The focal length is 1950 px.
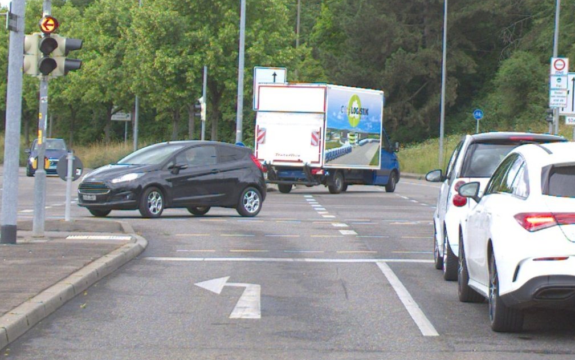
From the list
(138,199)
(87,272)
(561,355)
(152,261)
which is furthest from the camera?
(138,199)

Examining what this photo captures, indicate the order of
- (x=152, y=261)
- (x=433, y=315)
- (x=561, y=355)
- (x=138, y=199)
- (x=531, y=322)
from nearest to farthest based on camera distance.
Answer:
(x=561, y=355) → (x=531, y=322) → (x=433, y=315) → (x=152, y=261) → (x=138, y=199)

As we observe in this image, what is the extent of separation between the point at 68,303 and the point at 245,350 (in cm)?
279

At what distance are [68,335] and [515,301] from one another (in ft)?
10.8

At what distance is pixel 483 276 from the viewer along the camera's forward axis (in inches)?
673

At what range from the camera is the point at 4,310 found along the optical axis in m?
14.8

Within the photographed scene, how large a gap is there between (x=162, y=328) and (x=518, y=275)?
108 inches

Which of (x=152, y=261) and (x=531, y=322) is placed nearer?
(x=531, y=322)

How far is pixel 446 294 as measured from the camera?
18259mm

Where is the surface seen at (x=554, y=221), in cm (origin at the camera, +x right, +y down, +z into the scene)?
(192, 30, 1398)

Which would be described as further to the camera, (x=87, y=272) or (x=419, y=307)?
(x=87, y=272)

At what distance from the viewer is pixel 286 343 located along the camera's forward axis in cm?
1390

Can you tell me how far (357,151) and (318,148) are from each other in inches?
64.6

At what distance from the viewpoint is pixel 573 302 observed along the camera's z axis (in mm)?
13816

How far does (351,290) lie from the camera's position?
18840mm

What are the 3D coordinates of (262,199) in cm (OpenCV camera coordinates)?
(-47, 37, 3761)

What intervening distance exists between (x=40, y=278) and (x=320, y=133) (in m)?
40.5

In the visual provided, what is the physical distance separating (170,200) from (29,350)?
23162mm

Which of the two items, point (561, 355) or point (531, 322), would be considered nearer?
point (561, 355)

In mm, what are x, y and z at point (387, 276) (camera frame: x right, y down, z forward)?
(1054, 1014, 20595)

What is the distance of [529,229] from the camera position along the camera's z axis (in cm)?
1412

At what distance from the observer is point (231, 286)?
19.1 meters

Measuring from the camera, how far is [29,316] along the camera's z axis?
14.4m
